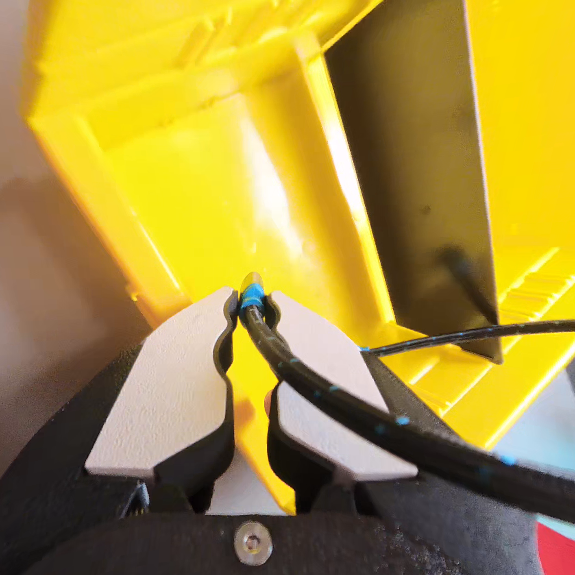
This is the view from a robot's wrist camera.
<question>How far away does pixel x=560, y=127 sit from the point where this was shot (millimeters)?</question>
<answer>I'd say 246 millimeters.</answer>
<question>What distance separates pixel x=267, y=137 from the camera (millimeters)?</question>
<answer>It's roughly 189 millimeters from the lens.</answer>
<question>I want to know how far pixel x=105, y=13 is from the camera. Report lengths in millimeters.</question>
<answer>Its depth is about 68 millimeters.</answer>
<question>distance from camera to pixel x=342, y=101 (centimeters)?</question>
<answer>20.1 centimeters.</answer>
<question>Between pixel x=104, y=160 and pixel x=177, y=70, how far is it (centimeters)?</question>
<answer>It comes to 3.9 centimeters.</answer>
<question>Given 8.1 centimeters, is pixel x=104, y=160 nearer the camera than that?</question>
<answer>No.</answer>
